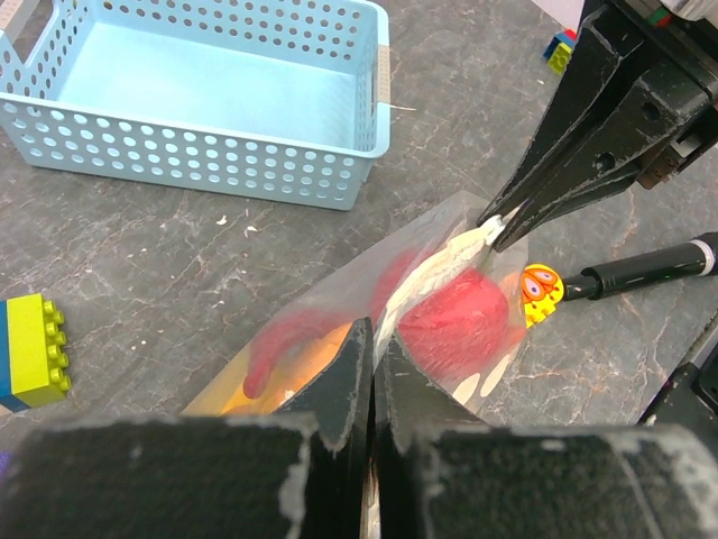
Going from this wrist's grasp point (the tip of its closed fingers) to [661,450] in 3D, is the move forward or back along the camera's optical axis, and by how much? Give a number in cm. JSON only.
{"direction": "back", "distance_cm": 11.7}

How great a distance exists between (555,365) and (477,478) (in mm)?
414

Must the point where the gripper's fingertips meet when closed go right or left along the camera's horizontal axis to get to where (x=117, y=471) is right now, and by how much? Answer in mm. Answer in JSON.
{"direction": "left", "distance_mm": 21}

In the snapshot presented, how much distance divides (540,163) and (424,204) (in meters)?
0.247

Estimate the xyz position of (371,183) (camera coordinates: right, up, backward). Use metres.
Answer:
(0.013, 0.083, -0.468)

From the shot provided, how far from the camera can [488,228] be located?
248 millimetres

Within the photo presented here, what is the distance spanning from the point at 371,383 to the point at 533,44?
693mm

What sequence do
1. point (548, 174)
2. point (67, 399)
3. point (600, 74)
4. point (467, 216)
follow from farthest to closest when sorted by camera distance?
point (67, 399)
point (467, 216)
point (548, 174)
point (600, 74)

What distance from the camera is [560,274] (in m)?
0.459

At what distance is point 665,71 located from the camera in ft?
0.522

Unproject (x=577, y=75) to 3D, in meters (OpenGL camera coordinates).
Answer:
(0.087, 0.077, -0.188)

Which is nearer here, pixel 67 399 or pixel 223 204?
pixel 67 399

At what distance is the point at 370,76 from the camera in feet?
1.505

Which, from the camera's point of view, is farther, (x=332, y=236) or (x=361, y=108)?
(x=361, y=108)

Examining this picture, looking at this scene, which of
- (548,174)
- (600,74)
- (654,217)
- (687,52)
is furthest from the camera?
(654,217)

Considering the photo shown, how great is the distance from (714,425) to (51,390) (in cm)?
51.3

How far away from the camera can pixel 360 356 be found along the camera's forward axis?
11.2cm

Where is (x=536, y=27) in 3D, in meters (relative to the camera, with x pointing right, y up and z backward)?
(0.255, 0.347, -0.681)

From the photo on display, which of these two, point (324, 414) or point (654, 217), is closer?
point (324, 414)

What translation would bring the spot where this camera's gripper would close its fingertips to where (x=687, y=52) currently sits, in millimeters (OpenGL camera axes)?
(106, 92, -8)

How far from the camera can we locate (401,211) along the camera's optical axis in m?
0.458

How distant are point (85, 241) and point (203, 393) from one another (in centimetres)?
15.4

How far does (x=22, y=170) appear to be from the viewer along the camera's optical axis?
40.0cm

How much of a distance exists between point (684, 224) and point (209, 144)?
20.22 inches

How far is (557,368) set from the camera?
0.405 meters

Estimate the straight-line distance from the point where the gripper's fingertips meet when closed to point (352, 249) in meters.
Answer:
0.278

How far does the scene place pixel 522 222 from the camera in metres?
0.239
